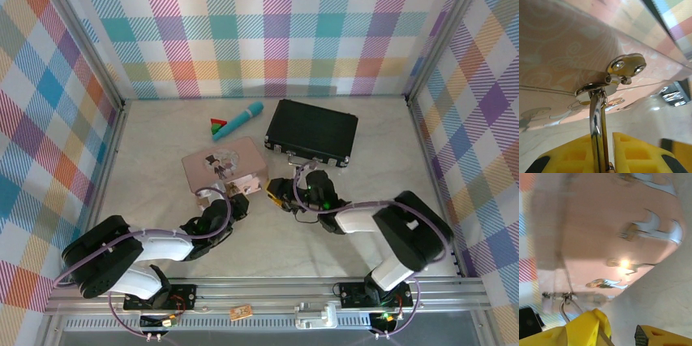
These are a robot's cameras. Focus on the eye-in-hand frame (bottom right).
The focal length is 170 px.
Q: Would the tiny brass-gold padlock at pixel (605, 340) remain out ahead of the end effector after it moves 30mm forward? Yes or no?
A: yes
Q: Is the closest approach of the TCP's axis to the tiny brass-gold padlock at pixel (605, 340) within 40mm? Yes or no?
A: no
